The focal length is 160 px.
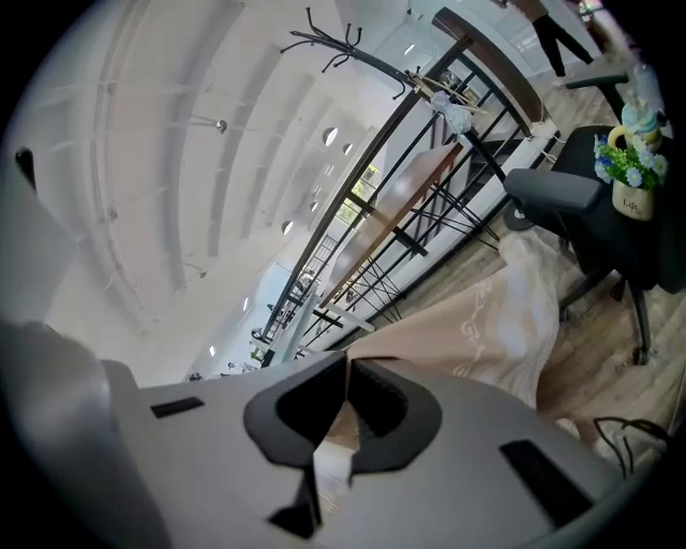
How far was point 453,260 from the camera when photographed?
3.767 feet

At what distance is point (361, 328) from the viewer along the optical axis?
182.5cm

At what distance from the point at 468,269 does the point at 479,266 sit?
81 mm

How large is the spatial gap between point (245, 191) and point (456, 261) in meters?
5.33

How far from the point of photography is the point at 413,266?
144.0 cm

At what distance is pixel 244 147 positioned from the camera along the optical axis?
285.4cm

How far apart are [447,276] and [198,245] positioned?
16.353 feet

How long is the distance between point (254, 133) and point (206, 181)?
158.8cm

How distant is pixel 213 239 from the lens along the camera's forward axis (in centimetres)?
363.9

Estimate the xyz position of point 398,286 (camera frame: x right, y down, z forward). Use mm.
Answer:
(499, 132, 1502)

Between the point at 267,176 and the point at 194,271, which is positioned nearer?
the point at 194,271

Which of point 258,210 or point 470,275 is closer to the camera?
point 470,275

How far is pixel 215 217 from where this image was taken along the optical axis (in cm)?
343.7

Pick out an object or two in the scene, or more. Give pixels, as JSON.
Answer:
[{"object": "tablecloth", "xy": [483, 332]}]

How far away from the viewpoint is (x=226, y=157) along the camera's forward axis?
2612 mm

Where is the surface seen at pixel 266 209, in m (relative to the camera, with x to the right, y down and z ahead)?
(-2.698, -2.152, 4.974)

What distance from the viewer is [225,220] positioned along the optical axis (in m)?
3.92

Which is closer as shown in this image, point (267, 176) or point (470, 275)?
point (470, 275)
